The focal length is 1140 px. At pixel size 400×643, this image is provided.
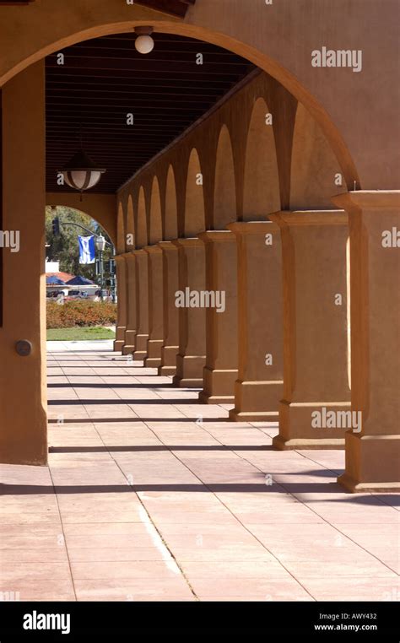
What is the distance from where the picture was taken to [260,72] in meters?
13.4

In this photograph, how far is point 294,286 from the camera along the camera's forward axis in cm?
1237

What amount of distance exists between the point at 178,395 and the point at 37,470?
7927 mm

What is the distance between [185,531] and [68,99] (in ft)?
30.2

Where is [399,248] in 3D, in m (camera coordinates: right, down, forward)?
(1.69, -0.62, 9.66)

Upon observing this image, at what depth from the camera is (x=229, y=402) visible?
17.1 meters

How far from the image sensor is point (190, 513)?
8.70 m

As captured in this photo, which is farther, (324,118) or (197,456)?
(197,456)

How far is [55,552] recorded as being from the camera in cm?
731

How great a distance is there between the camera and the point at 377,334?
31.6 ft

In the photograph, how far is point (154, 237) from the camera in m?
24.8

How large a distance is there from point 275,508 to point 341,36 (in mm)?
3990

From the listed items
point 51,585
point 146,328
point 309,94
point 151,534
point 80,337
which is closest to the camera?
point 51,585

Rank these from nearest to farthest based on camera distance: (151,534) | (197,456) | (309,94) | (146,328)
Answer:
(151,534), (309,94), (197,456), (146,328)

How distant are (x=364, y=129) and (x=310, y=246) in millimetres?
2888

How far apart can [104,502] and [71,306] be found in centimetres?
3834

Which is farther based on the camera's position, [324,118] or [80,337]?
[80,337]

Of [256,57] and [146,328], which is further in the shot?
[146,328]

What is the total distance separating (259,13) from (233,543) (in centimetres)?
445

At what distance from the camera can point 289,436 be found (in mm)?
12320

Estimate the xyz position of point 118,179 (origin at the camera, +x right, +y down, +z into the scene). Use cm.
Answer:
(-196, -342, 2736)

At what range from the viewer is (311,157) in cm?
1255

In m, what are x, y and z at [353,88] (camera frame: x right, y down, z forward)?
(1.30, -1.98, 9.66)
